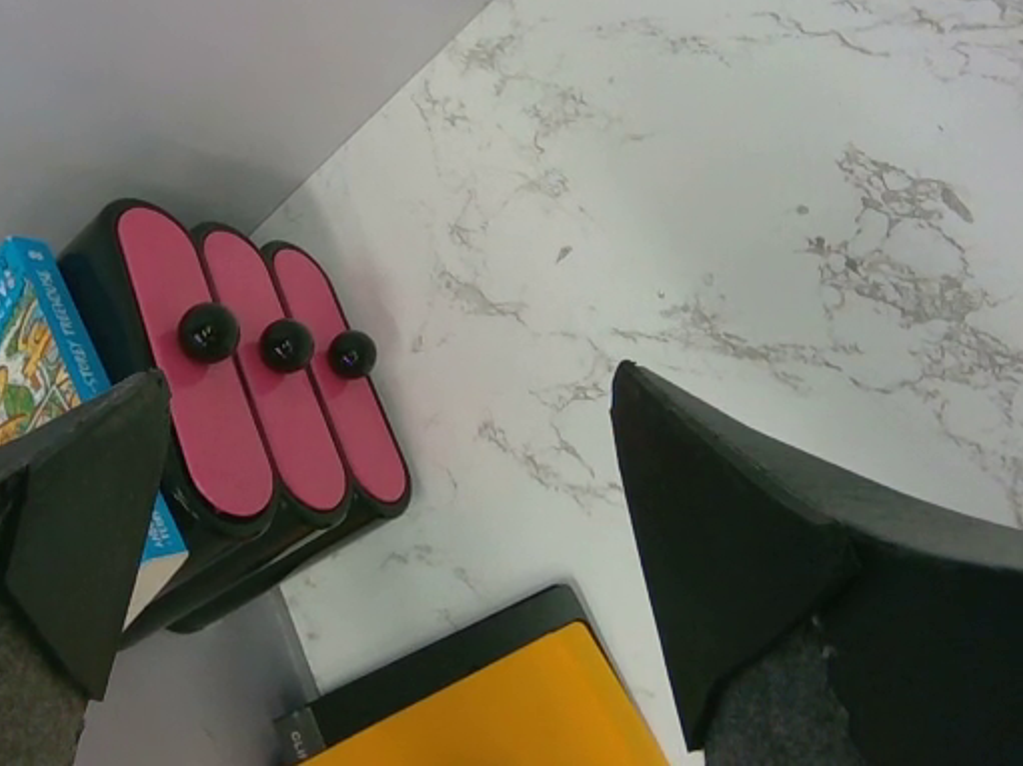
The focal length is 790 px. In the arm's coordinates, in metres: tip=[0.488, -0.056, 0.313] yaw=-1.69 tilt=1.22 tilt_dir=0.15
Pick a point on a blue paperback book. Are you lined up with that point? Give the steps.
Blue paperback book: pixel (9, 365)
Where the gripper would land, going straight down: (752, 445)
Offset right in the image ≈ -0.291 m
Offset up in the image ≈ 0.041 m
Image right, in the arm's axes = (cos(yaw), sin(yaw)) = (cos(-1.69), sin(-1.69)) = (-0.119, -0.993)
Image up, in the arm's axes = (-sin(yaw), cos(yaw)) = (0.993, -0.119)
Move = offset right × image right + offset up × image up = -0.291 × (-0.119, -0.993) + 0.041 × (0.993, -0.119) = (0.075, 0.284) m
New position = tip + move = (0.488, -0.056) + (0.075, 0.284) = (0.563, 0.228) m
Length of the move = √(0.075² + 0.284²) = 0.294 m
Lined up (within 0.02 m)? 0.294 ≥ 0.02, so no
